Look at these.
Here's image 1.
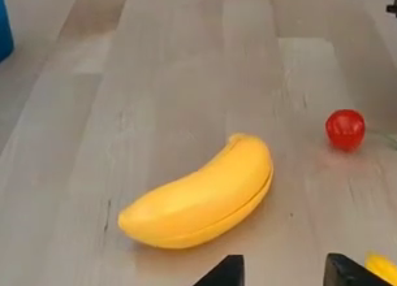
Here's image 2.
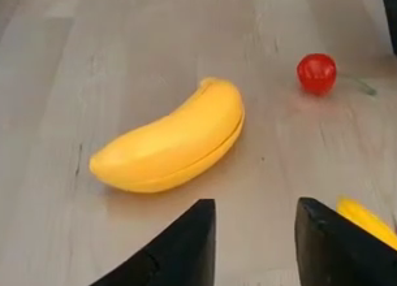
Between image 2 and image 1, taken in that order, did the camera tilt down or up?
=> Up.
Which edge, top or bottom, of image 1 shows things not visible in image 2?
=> Top.
